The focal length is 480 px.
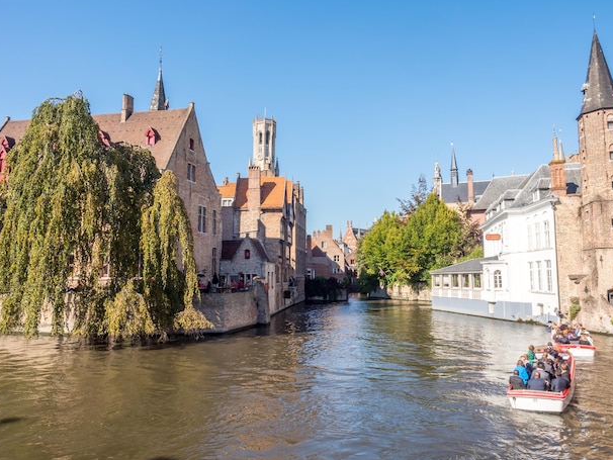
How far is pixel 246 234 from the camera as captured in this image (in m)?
40.9

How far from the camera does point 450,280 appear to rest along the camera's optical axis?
4374 centimetres

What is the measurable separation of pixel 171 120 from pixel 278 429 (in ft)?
86.0

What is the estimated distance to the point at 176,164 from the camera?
30740 mm

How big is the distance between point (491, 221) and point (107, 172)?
104 feet

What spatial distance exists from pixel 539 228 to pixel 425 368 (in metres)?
18.1

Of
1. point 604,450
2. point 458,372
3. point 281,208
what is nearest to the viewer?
point 604,450

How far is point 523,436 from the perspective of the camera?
10750 mm

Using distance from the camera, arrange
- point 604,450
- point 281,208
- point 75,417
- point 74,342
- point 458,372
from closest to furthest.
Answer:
point 604,450, point 75,417, point 458,372, point 74,342, point 281,208

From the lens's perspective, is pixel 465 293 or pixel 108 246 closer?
pixel 108 246

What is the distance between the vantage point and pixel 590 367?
17370mm

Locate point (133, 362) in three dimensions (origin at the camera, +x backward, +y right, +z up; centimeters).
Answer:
(-1854, -673, -514)

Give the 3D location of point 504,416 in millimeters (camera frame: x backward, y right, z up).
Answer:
(-12078, 5026, -4731)

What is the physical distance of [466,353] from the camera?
20.8 m

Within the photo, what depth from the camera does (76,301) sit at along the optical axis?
65.1 ft

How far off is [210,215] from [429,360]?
2041cm

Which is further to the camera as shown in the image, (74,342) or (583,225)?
(583,225)

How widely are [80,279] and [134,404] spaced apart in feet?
29.8

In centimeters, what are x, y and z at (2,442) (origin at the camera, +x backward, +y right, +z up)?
(-1025, -651, -455)

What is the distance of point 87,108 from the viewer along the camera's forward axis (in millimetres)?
20092

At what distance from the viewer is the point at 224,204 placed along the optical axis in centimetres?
4578

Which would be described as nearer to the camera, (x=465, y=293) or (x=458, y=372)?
(x=458, y=372)

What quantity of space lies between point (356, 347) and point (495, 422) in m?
11.3
